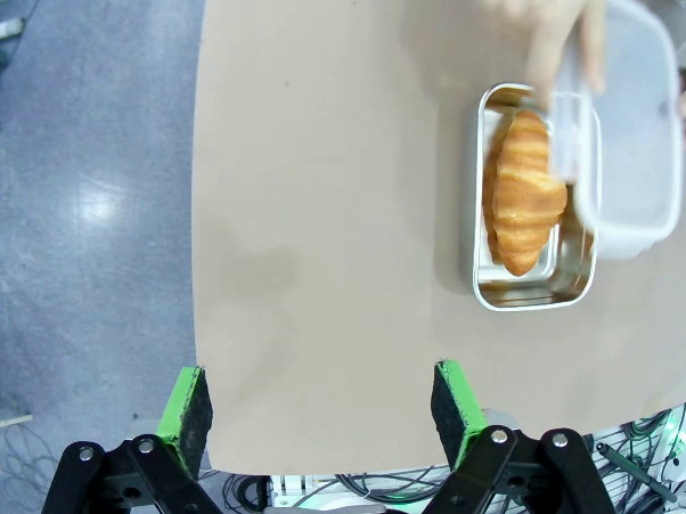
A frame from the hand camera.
In terms of distance to the camera, between the spot at pixel column 631, row 294 and the spot at pixel column 340, row 138 the larger belongs to the spot at pixel column 631, row 294.
